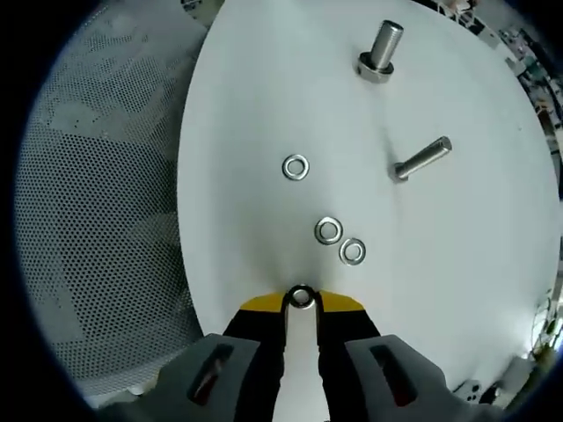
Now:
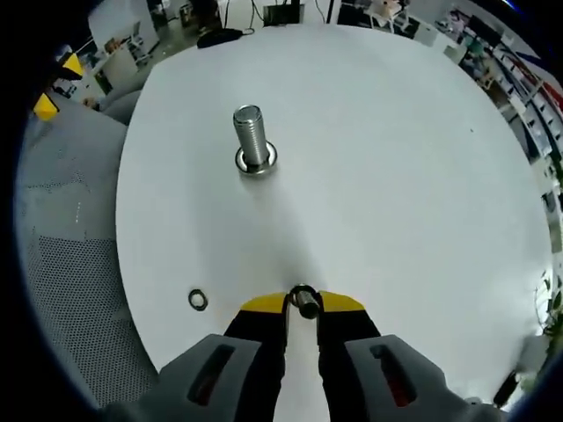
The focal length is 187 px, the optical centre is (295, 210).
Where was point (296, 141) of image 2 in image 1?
[399, 69]
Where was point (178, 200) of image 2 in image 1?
[286, 77]
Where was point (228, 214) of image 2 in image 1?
[345, 97]
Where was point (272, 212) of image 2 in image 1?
[386, 107]
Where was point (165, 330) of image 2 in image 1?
[231, 208]
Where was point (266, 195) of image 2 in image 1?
[380, 95]
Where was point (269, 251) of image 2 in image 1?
[383, 136]
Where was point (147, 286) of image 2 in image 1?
[221, 152]
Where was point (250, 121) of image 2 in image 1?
[394, 30]
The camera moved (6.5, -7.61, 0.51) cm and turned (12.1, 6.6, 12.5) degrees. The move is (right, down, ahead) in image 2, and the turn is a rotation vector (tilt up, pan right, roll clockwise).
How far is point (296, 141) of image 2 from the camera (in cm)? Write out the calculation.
Same point in image 1: (399, 69)
Lens distortion: too large to triangulate
Depth ≈ 17.7 cm
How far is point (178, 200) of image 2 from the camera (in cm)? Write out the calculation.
Same point in image 1: (286, 77)
Lens distortion: too large to triangulate
Depth ≈ 15.4 cm
